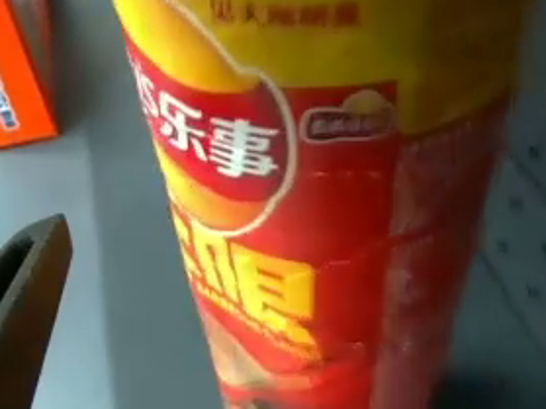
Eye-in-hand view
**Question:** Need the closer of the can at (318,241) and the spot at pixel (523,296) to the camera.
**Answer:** Looks like the can at (318,241).

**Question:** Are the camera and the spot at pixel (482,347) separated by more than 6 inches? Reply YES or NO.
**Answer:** YES

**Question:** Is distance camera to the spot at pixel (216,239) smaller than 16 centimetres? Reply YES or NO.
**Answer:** YES

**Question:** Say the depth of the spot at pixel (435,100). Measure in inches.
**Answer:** Approximately 3.5 inches.

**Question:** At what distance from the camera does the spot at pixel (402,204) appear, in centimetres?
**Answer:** Depth: 10.1 centimetres.

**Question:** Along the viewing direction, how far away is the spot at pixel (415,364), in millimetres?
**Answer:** About 142 millimetres.

